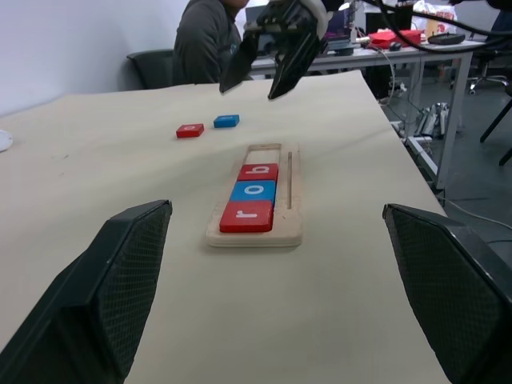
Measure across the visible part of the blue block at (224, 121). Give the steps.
Physical size ~ 3.5 cm
Opposite edges: (213, 122), (238, 121)
Size in pixels = sqrt((238 - 213)**2 + (122 - 121)**2) = 25 px
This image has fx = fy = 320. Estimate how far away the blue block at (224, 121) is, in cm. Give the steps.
Distance from the camera = focal length * physical size / size in pixels = 320 * 3.5 / 25 = 44.8 cm
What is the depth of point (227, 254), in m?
0.201
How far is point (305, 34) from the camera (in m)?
0.297
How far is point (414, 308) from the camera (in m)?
0.085
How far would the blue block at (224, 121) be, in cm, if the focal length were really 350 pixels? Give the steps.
Distance from the camera = focal length * physical size / size in pixels = 350 * 3.5 / 25 = 49.0 cm
